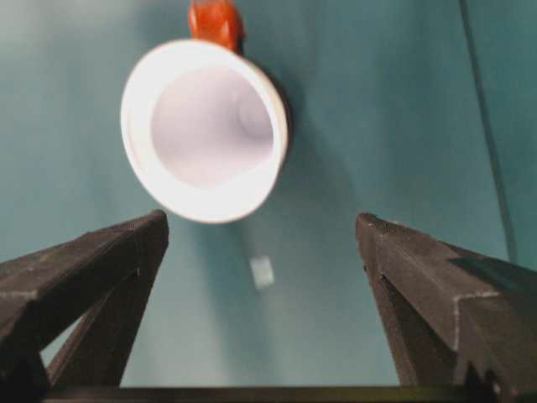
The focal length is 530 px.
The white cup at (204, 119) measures 0.08 m across.
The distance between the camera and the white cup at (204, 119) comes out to 0.28 m.
